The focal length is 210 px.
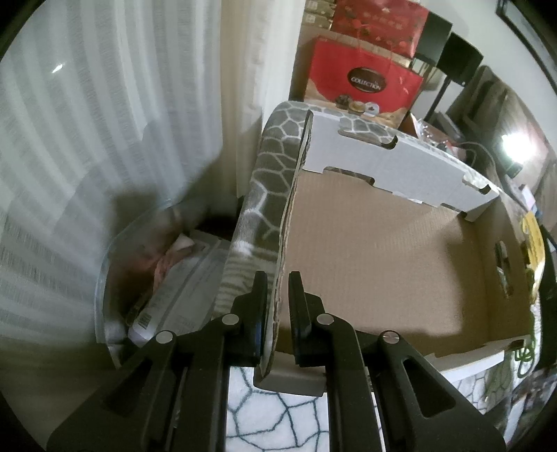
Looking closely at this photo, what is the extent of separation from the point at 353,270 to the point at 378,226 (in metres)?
0.054

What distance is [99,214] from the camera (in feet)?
0.670

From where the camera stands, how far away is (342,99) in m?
0.544

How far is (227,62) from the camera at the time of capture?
20.5 centimetres

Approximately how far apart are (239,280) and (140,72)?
0.813ft

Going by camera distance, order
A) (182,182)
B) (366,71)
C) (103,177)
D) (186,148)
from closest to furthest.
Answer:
(103,177) < (186,148) < (182,182) < (366,71)

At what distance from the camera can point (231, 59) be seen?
202 millimetres

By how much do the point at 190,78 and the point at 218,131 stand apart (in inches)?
4.32

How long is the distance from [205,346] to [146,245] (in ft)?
1.213

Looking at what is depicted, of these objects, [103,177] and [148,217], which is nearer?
[103,177]

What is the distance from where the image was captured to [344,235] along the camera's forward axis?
0.178 meters

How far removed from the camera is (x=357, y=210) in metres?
0.192

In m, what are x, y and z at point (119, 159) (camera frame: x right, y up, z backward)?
(-0.198, 0.086, -0.207)

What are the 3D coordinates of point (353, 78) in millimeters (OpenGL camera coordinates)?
(213, 422, -474)

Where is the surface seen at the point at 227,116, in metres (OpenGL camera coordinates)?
(-0.075, 0.166, -0.284)

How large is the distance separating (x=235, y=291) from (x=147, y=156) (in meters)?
0.264

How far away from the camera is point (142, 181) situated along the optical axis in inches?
10.80

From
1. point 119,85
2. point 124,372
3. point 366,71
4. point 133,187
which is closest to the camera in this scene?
point 124,372

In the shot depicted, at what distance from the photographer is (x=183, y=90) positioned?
0.218 m

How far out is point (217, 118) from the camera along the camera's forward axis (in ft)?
0.931

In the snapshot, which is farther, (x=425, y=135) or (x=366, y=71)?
(x=425, y=135)

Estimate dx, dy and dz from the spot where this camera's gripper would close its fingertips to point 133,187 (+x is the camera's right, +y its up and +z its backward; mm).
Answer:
(-209, 94, -127)

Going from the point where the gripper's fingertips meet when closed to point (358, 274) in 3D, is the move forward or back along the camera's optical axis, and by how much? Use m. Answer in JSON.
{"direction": "forward", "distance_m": 0.032}

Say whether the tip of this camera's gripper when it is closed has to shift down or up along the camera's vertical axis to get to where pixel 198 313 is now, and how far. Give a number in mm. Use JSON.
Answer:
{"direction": "down", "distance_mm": 136}

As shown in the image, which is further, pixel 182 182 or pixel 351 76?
pixel 351 76

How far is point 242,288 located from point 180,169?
12.08 inches

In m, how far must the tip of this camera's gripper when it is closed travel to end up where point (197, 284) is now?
0.349
